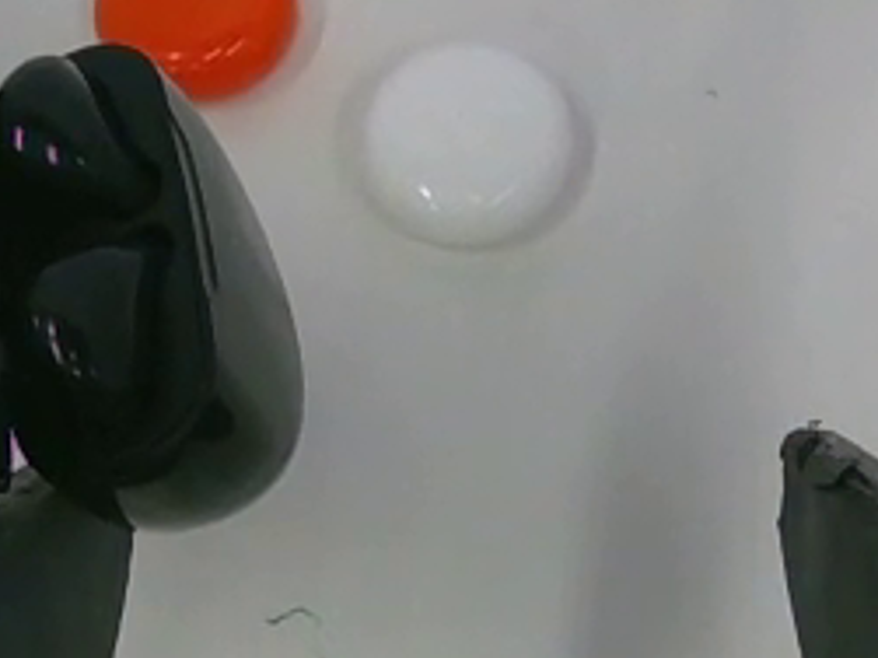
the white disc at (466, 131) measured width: 0.048 meters
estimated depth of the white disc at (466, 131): 0.310 meters
